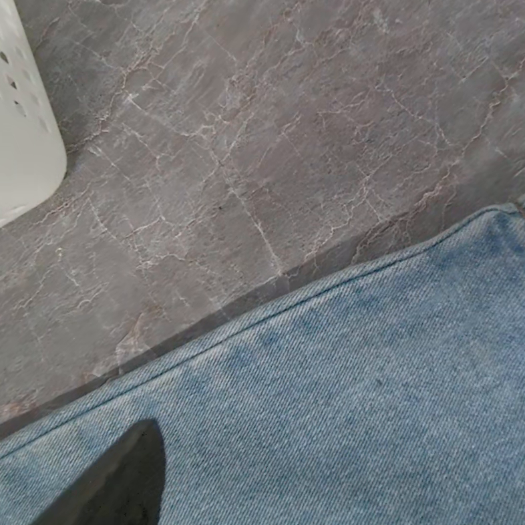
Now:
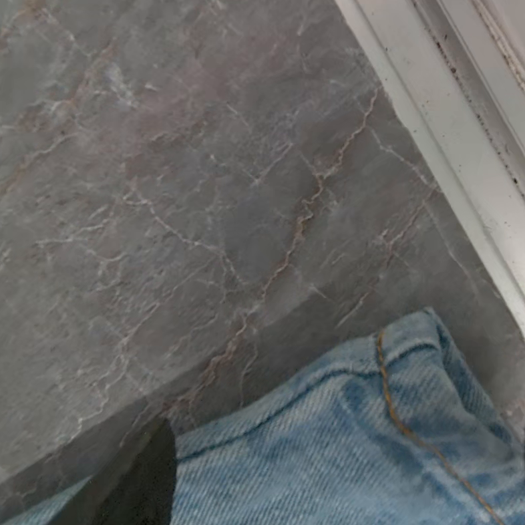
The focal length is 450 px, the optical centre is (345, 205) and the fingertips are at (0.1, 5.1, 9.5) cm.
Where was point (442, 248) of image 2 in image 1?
out of view
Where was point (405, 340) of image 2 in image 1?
out of view
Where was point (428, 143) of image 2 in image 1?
out of view
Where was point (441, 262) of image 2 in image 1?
out of view
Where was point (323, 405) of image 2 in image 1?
[480, 230]
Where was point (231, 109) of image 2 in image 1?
[449, 35]
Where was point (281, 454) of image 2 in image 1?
[448, 265]
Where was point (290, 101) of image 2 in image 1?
[488, 30]
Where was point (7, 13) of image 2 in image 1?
out of view
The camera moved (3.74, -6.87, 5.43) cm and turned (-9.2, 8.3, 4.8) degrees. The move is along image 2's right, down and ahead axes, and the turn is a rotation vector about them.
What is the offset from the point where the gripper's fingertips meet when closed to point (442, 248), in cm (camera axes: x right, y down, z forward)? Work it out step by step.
Match in image 1: out of view, so can't triangulate
Estimated depth: about 11.2 cm
Right of the camera = (x - centre x) * depth / focal length = (442 - 345) * 11.2 / 450 = 2.4 cm
Down from the camera = (y - centre y) * depth / focal length = (248 - 205) * 11.2 / 450 = 1.1 cm
Offset = (right, down, depth) - fingertips = (2.4, 1.1, 11.2) - (0.1, 5.1, 9.5) = (2.3, -4.0, 1.7) cm
Is that point where the fingertips would close? no
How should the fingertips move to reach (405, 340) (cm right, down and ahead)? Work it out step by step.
Match in image 1: out of view, so can't triangulate
Estimated depth: about 11.1 cm
Right of the camera: about 1.5 cm
Down from the camera: about 3.1 cm
Offset = (right, down, depth) - fingertips = (1.5, 3.1, 11.1) - (0.1, 5.1, 9.5) = (1.4, -2.0, 1.6) cm
Is that point where the fingertips would close? no
